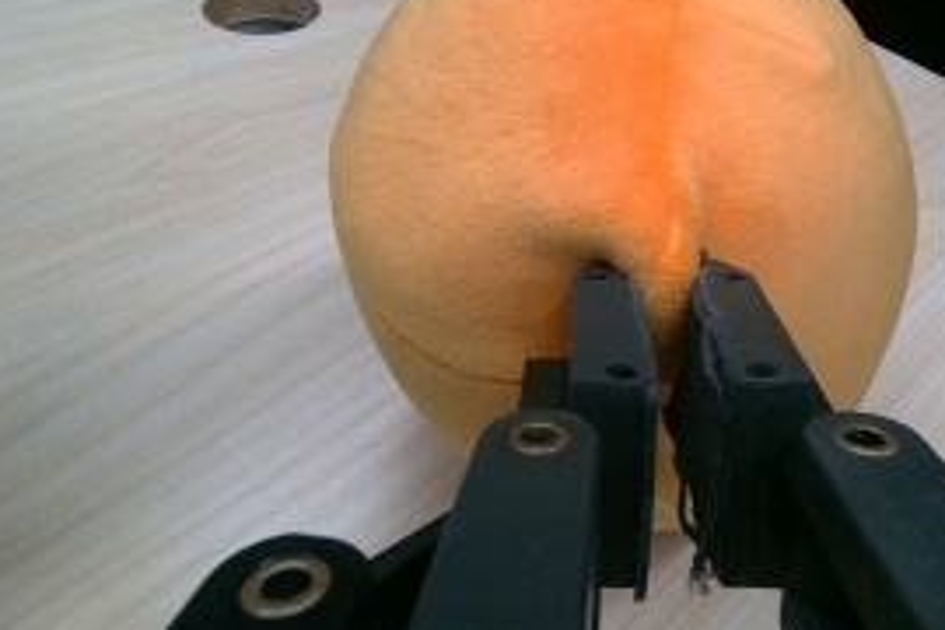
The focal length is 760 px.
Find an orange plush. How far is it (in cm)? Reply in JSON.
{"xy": [621, 106], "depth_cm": 10.5}
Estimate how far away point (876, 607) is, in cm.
5.6
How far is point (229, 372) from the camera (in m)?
0.202
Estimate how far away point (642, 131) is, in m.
0.105
